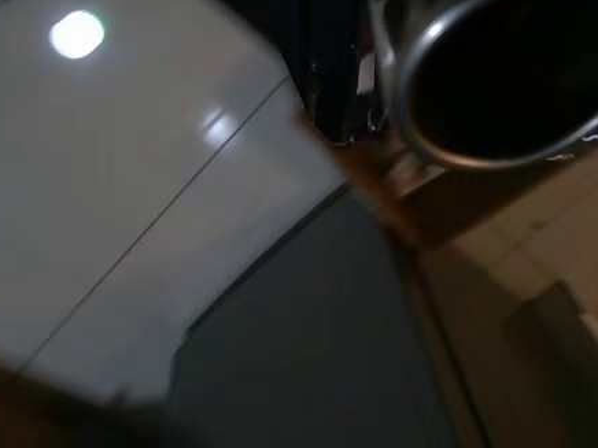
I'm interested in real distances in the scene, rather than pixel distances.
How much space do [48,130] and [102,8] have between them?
0.697 feet

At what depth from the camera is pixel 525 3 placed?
0.251ft

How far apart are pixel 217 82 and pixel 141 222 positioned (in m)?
0.286

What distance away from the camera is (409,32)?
0.233ft

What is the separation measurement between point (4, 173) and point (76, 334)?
1.192 feet

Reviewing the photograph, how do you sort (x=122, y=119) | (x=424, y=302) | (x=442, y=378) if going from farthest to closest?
(x=122, y=119) > (x=424, y=302) > (x=442, y=378)

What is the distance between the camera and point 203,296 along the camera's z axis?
40.78 inches

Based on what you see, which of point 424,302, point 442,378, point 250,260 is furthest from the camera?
point 250,260

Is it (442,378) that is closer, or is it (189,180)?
(442,378)

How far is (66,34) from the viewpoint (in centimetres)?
74.3

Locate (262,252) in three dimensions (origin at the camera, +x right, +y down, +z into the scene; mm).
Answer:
(-66, 52, 984)

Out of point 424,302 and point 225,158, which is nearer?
point 424,302

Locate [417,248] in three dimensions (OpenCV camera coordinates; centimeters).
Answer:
(17.1, 3.6, 77.7)

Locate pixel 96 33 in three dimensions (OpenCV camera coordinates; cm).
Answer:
(-28.4, -26.7, 74.4)

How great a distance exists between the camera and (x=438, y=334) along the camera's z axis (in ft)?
2.113

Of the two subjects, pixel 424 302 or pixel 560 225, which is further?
pixel 560 225

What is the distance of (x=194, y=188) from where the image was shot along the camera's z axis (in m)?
0.895

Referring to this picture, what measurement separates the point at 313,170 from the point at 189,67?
0.255 metres

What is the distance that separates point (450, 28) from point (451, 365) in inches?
23.55

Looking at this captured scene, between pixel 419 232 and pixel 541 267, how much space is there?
0.402 metres

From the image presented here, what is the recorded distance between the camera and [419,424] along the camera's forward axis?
1.791 ft

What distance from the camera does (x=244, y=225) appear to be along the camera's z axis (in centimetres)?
94.4

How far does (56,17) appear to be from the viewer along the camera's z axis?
728 millimetres
